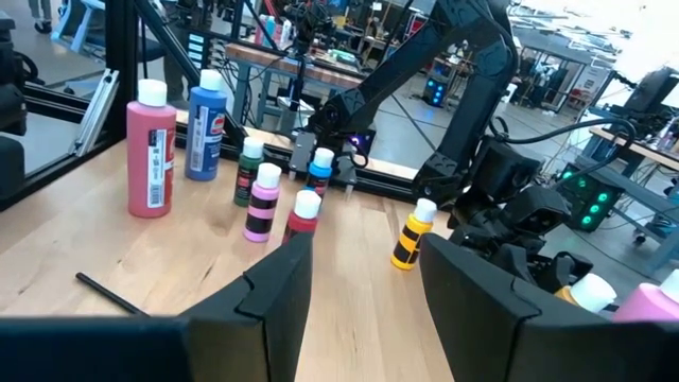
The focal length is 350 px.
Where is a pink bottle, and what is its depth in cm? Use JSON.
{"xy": [152, 116], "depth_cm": 36.7}
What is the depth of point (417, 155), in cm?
352.9
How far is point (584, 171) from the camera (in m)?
3.03
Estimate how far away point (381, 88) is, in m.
0.55
